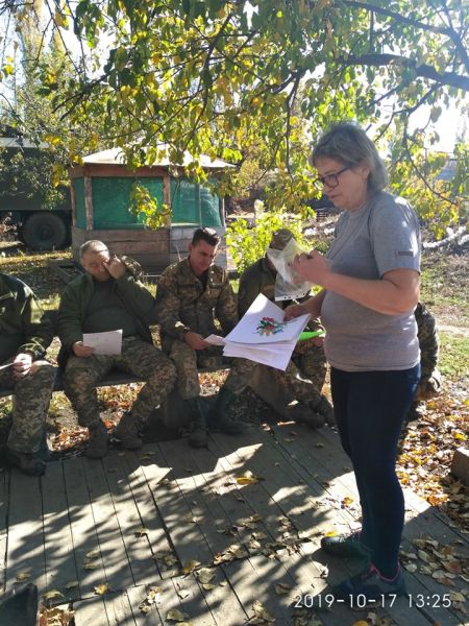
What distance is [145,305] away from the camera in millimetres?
4188

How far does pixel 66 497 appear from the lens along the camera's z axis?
3.30 metres

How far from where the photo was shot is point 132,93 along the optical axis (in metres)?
3.77

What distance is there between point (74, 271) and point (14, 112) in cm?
597

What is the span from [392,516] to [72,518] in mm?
1808

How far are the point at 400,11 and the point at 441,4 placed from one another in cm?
105

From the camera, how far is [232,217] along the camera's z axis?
2281cm

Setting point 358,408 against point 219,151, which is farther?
point 219,151

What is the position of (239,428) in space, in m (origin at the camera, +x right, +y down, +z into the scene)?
(0.04, 0.87, 4.15)

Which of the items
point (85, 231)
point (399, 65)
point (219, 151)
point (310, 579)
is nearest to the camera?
point (310, 579)

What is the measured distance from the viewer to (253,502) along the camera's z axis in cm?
326

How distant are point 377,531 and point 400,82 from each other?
112 inches

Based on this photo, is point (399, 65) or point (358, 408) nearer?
point (358, 408)

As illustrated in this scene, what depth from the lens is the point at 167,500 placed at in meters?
3.27

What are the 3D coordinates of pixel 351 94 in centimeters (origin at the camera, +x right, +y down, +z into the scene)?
(96, -178, 447)

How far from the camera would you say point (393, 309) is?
1965mm

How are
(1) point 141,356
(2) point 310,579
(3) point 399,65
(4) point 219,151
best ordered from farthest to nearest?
(4) point 219,151
(1) point 141,356
(3) point 399,65
(2) point 310,579

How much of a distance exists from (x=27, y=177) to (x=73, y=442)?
1254 cm

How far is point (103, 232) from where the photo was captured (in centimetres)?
1012

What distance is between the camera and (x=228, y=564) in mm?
2699

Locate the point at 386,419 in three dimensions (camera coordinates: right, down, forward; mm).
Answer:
(595, 419, 2150)

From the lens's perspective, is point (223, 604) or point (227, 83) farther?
point (227, 83)

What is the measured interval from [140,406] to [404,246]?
2.52 metres
